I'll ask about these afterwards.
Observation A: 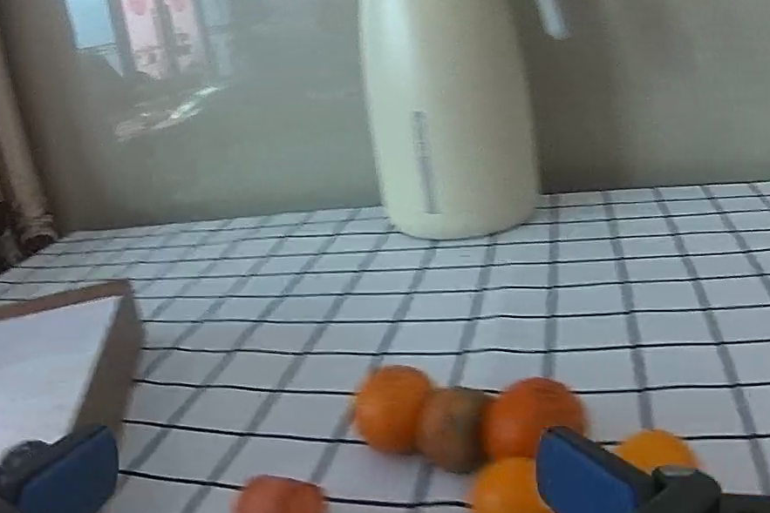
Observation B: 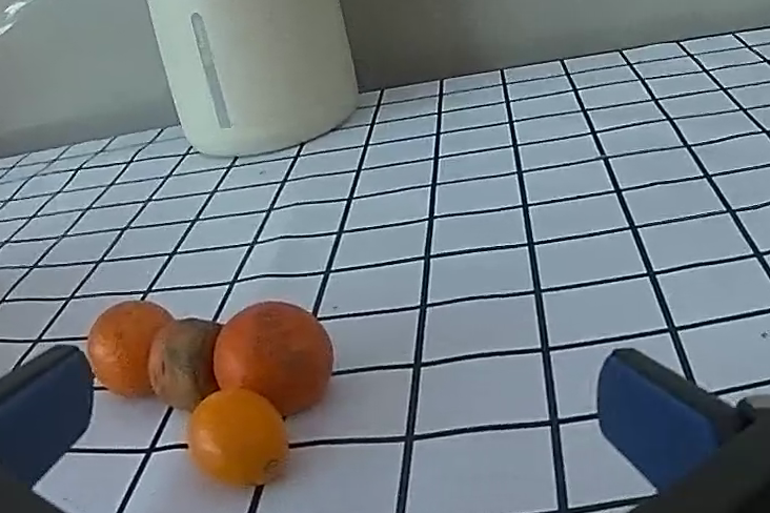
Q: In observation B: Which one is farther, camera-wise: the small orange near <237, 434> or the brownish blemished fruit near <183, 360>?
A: brownish blemished fruit
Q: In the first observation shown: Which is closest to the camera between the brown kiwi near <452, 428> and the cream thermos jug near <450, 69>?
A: brown kiwi
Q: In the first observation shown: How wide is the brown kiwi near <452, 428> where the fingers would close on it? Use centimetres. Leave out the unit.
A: 2.6
